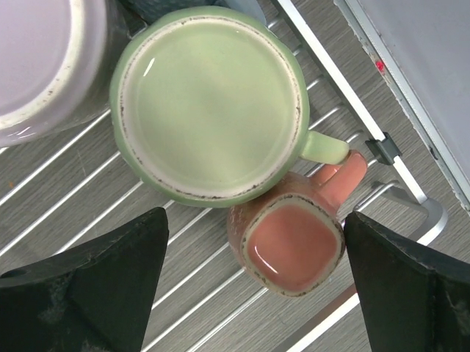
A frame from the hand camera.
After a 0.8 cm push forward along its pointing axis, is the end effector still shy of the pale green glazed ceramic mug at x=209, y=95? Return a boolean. true
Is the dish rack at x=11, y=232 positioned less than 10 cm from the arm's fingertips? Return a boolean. false
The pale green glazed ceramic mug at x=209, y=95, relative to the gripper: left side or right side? left
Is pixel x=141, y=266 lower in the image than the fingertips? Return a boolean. true
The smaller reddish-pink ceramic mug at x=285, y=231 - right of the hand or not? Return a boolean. true
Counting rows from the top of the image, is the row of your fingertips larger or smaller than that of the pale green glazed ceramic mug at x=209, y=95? larger
